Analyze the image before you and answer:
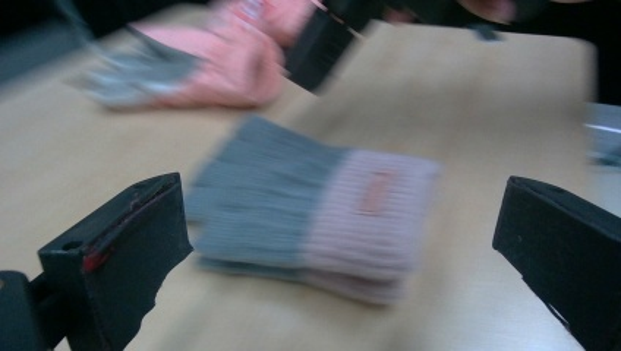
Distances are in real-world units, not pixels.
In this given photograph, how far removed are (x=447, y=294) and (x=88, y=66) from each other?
51.4 cm

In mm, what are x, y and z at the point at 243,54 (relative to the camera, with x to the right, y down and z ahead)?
(-60, -109, 284)

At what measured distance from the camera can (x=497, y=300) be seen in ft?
0.503

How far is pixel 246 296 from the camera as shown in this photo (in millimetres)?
170

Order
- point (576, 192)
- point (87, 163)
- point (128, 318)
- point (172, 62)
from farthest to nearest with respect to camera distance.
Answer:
point (172, 62)
point (87, 163)
point (576, 192)
point (128, 318)

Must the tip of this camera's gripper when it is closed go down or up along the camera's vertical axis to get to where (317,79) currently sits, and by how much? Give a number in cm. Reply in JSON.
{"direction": "up", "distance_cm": 6.1}

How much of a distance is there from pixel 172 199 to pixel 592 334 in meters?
0.099

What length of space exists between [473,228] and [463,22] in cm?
32.0

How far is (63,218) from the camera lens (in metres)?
0.230

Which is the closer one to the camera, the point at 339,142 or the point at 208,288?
the point at 208,288

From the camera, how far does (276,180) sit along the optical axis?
0.694 ft

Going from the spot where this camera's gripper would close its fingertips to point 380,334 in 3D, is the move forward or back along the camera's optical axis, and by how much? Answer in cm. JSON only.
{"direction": "forward", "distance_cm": 3.5}

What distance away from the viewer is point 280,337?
153 millimetres

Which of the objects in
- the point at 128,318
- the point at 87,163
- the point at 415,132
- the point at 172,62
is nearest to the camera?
the point at 128,318

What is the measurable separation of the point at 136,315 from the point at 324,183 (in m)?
0.146

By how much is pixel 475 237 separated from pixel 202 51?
11.64 inches

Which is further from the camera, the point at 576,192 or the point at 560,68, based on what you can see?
the point at 560,68

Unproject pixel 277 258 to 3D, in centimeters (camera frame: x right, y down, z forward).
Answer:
(-1.8, 4.4, 17.1)

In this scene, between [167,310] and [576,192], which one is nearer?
[167,310]

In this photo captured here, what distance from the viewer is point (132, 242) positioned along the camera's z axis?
0.067 meters

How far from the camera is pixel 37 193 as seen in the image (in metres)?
0.253

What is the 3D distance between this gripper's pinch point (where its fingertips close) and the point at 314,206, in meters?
0.078

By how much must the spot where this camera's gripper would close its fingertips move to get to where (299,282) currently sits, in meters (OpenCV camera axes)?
(-0.016, 0.051, 0.059)

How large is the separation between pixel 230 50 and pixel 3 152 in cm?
24.0

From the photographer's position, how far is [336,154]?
0.769ft

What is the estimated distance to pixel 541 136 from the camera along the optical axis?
230mm

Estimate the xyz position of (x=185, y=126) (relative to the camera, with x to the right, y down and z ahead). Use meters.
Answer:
(-0.117, -0.046, 0.297)
